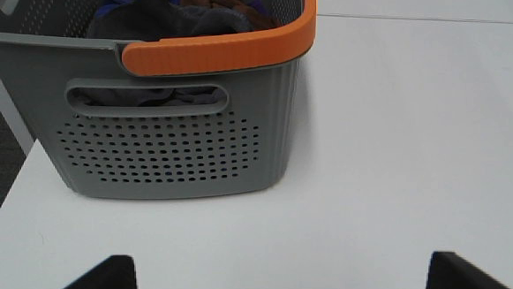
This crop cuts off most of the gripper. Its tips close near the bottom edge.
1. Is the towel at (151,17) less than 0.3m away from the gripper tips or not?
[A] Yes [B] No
B
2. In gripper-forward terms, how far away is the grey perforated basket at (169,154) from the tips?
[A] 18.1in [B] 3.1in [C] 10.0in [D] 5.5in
C
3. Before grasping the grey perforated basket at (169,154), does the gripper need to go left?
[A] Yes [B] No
A
